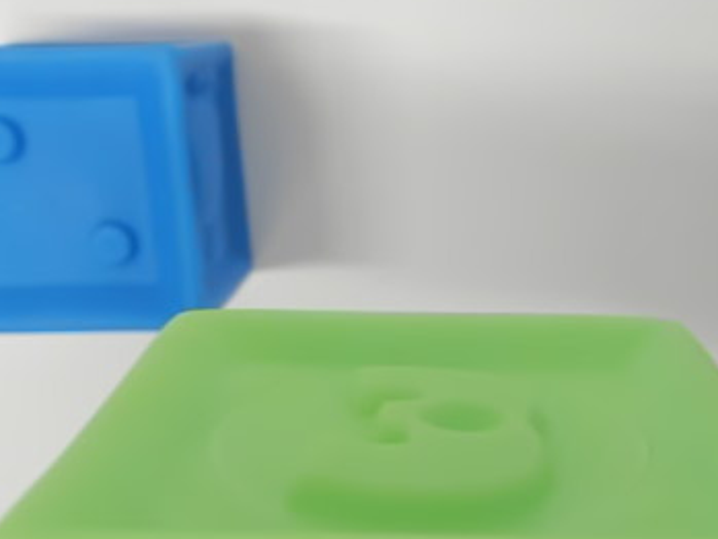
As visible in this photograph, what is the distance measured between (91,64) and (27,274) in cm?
4.3

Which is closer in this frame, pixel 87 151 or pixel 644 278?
pixel 87 151

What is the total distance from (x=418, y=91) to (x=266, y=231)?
4.9 centimetres

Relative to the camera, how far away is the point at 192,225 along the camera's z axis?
207mm

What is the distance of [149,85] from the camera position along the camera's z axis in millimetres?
202

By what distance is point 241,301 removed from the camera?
260 mm

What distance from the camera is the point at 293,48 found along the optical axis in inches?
9.69

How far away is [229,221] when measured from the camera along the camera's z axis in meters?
0.235

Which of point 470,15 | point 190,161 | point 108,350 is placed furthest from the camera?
point 108,350

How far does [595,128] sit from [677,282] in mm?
42

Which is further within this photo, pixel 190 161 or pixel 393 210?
pixel 393 210

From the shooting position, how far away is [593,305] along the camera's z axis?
25.2 cm

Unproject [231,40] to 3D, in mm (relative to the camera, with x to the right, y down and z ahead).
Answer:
(-29, -52, 247)

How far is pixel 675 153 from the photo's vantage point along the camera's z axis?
0.242 metres

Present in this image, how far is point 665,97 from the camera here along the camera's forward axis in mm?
240

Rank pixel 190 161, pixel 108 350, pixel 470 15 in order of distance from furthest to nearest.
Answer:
pixel 108 350 > pixel 470 15 > pixel 190 161

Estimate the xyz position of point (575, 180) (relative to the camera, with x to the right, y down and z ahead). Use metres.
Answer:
(0.051, -0.021, 0.246)

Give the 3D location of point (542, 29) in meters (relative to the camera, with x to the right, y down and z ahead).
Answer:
(0.042, -0.054, 0.240)

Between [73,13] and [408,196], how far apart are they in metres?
0.086

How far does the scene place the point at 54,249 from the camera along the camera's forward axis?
21.1 centimetres

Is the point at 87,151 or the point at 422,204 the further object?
the point at 422,204

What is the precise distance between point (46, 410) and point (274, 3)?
11.6cm

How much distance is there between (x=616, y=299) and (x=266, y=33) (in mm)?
103
